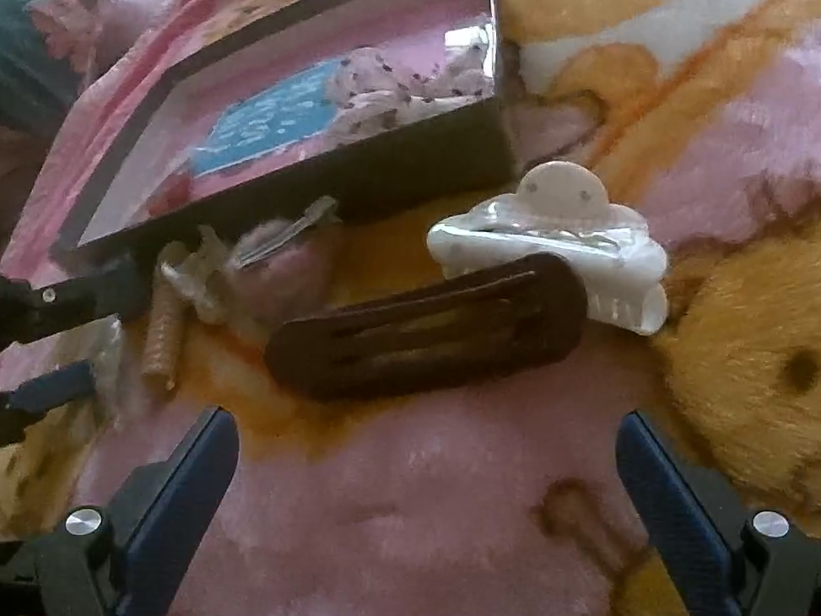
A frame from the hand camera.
teleop here, will the brown hair clip fit between the pads at 0.07 m open?
(A) Yes
(B) No
Answer: A
Identify the one closer to the camera: the tray or the brown hair clip.
(A) the tray
(B) the brown hair clip
Answer: B
